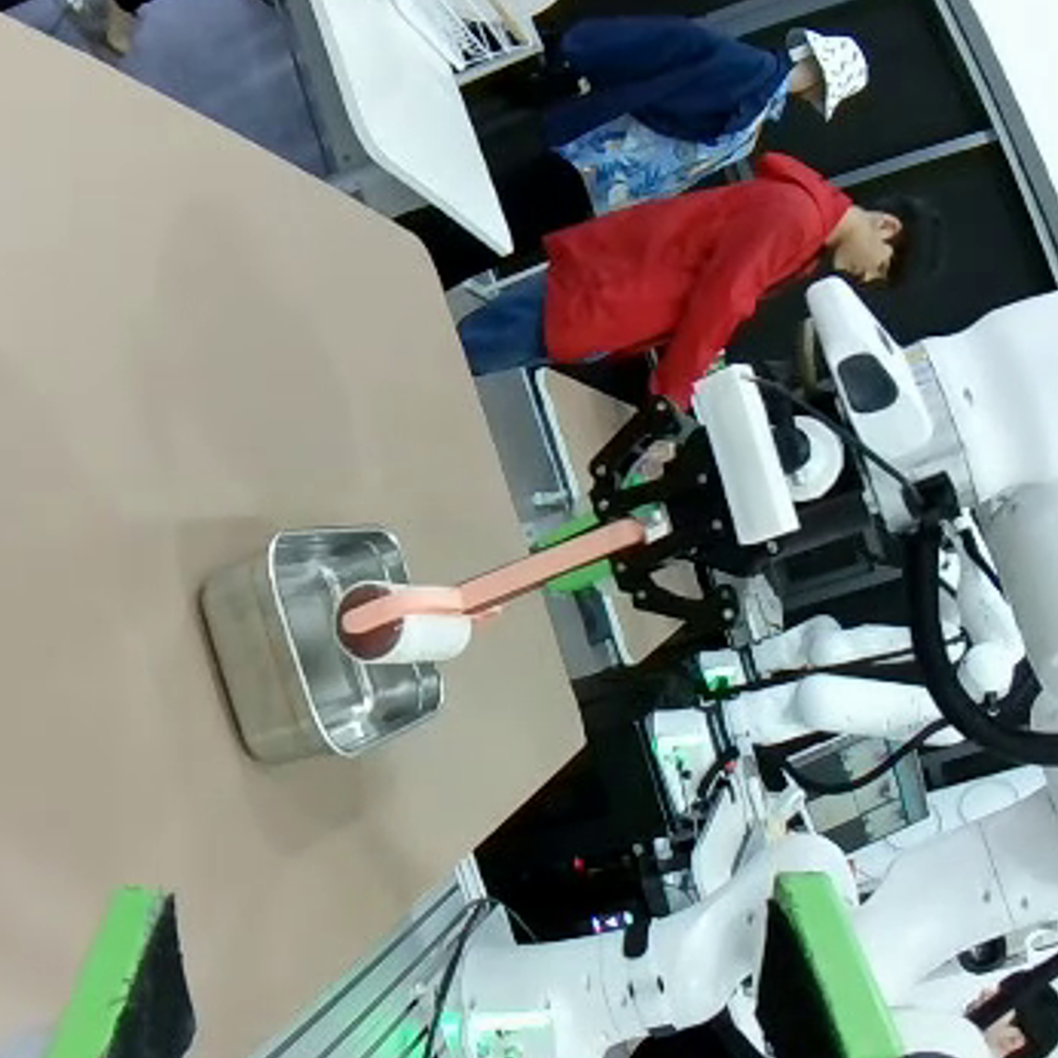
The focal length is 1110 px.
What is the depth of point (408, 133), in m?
1.318
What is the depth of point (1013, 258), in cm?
383.6
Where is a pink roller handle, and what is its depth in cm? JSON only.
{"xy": [478, 597], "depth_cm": 61.6}
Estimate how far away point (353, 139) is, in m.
1.195
